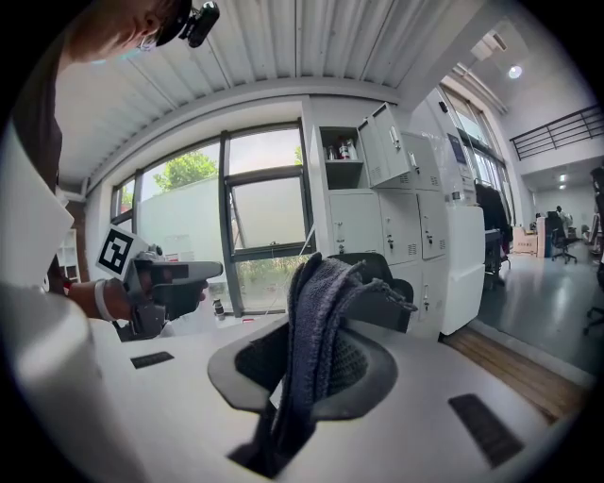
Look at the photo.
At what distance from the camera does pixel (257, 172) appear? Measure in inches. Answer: Maybe 56.4 in.
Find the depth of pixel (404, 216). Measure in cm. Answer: About 77.3 cm.
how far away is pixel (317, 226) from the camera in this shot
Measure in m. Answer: I'd estimate 1.149 m.
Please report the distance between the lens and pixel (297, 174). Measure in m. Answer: Roughly 1.471 m.
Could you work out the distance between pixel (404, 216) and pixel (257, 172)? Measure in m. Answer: ~1.452 m
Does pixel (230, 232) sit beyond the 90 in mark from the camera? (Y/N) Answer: N
